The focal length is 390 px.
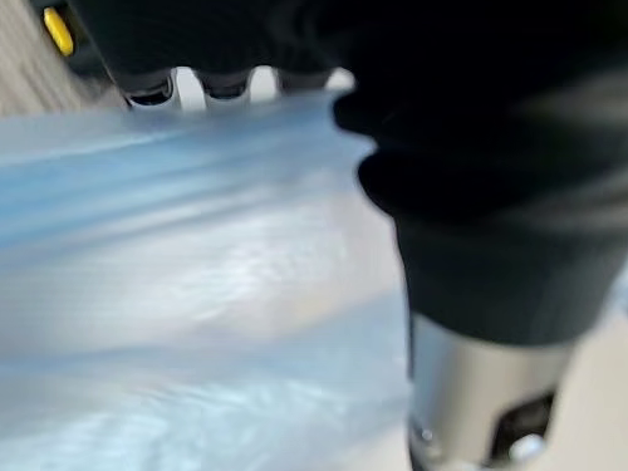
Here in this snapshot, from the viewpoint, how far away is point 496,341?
2.45 inches

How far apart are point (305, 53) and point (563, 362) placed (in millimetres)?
65

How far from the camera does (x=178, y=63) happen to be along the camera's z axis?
73 mm

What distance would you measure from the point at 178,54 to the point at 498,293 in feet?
0.22

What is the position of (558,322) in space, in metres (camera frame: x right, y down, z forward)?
(0.035, 0.013, 0.059)

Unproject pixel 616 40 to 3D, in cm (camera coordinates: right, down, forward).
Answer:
(2.9, -1.9, 4.0)

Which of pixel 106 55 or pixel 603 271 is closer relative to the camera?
pixel 603 271

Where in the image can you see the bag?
(132, 302)

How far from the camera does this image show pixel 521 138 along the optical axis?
4.8cm

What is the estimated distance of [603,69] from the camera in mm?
43

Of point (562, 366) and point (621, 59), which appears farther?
point (562, 366)

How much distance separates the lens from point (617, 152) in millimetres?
48

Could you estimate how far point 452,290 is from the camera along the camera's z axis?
61mm

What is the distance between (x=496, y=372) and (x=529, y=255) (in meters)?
0.02

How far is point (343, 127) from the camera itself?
6.1cm

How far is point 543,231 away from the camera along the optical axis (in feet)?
0.17

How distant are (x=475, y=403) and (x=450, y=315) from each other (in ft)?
0.06
